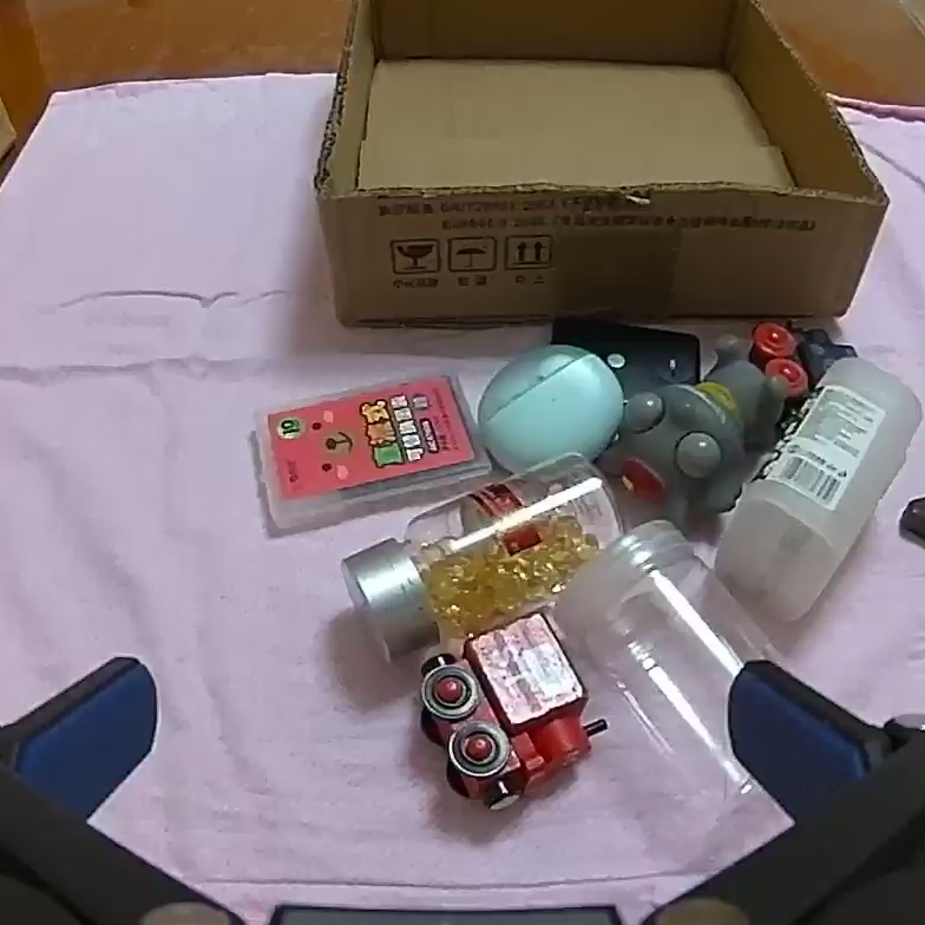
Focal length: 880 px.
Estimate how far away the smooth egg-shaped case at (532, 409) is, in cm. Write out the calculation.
Physical size ≈ 5.8 cm
Endpoints: (477, 419), (623, 393)
Size in pixels = √((623 - 477)² + (419 - 393)²) = 148 px
Distance = focal length × physical size / size in pixels = 880 × 5.8 / 148 = 34.5 cm
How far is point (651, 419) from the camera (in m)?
0.32
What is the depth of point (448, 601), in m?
0.28
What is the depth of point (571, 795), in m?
0.27
